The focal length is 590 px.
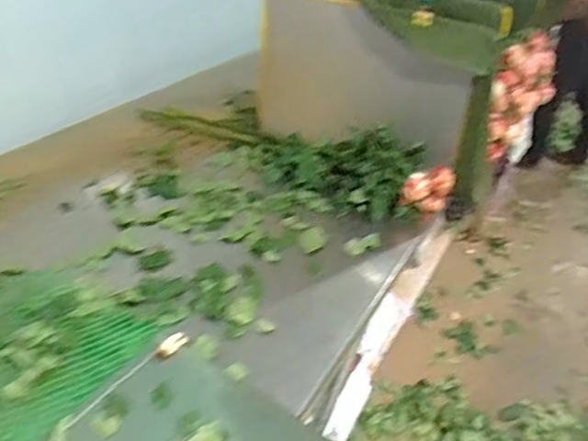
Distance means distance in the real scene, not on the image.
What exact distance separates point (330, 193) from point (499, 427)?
34.89 inches

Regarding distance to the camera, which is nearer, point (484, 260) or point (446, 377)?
point (446, 377)

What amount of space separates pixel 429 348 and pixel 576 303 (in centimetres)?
63.9

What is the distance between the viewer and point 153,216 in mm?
1191

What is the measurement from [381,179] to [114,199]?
1.819 feet

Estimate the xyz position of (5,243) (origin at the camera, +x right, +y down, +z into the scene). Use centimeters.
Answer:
(-52.7, 4.1, 106.8)

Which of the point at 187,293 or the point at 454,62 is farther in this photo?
the point at 454,62

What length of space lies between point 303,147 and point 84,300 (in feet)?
1.96

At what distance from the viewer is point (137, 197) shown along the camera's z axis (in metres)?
1.22

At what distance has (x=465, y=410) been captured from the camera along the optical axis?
173.8 centimetres

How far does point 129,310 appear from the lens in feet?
3.02

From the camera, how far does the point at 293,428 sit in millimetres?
768

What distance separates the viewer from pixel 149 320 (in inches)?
36.31

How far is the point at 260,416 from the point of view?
2.598ft

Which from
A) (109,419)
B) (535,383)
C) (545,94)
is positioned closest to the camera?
(109,419)

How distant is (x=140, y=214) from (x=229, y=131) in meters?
0.33

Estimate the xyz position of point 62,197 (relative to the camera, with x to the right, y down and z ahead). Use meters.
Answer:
(-0.465, -0.047, 1.174)

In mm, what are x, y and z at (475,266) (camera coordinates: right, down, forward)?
(691, 177, 2230)

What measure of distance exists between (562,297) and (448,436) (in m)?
0.81

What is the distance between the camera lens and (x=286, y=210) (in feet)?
3.99

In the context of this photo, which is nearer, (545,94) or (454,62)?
(454,62)

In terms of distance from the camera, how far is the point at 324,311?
1.04 m

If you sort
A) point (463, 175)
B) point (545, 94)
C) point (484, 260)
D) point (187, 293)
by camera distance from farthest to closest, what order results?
point (484, 260)
point (545, 94)
point (463, 175)
point (187, 293)
